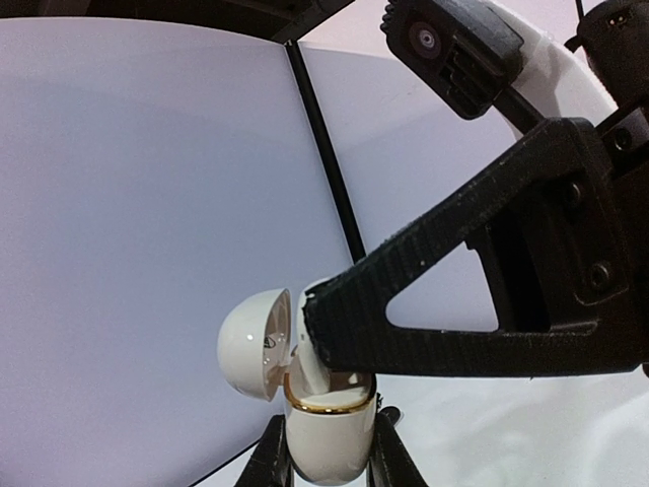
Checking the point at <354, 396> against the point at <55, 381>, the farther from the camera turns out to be the point at <55, 381>.
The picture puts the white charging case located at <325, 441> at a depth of 7 cm.
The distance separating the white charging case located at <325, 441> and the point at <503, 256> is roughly 7 cm.
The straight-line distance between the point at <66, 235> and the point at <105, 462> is 38 cm.
